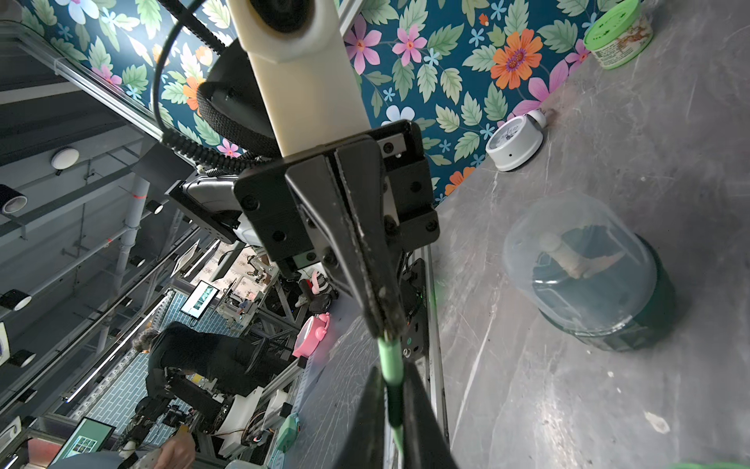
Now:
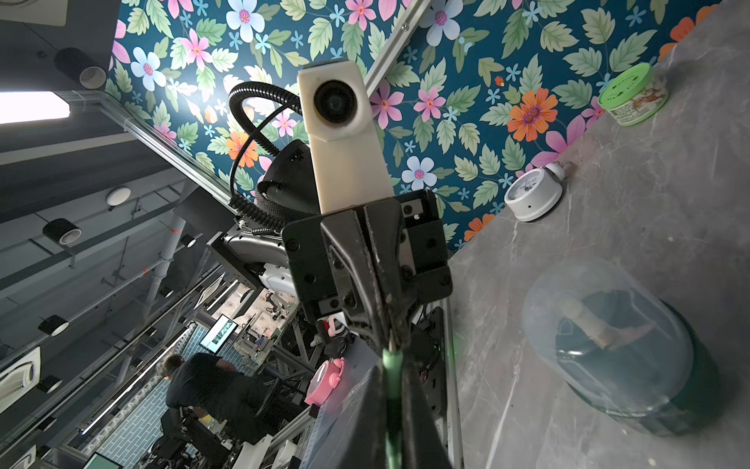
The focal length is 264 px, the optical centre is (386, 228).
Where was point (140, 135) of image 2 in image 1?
[77, 79]
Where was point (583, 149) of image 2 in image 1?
[564, 96]
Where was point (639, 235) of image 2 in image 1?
[614, 177]
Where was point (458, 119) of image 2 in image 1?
[440, 64]
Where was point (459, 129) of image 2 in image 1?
[441, 74]
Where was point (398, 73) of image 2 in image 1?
[374, 8]
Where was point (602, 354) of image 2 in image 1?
[576, 282]
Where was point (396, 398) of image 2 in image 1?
on the gripper
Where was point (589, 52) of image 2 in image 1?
out of view
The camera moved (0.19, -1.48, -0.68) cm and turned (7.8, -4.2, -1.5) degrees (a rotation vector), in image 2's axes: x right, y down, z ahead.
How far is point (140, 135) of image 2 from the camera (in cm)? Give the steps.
Match in image 1: (77, 79)
Lens distortion: small, but non-square pixels can throw off triangulation
Estimated depth ≈ 68.9 cm
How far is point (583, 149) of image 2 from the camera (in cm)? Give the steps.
Match in image 1: (564, 96)
Lens distortion: small, but non-square pixels can throw off triangulation
Estimated depth ≈ 47.1 cm
